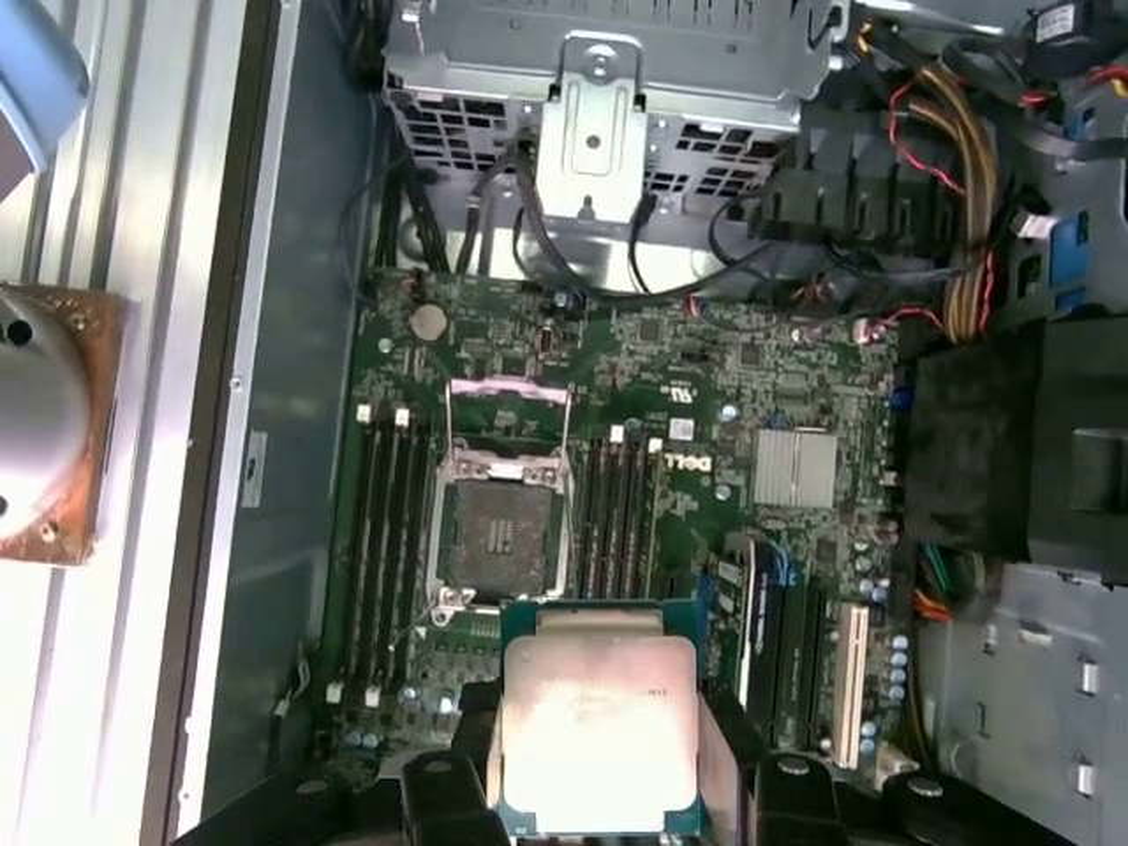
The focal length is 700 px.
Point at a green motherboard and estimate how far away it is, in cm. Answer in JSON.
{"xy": [541, 445], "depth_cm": 38.9}
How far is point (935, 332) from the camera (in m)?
0.366
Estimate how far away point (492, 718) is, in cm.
13.3
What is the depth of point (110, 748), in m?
0.394
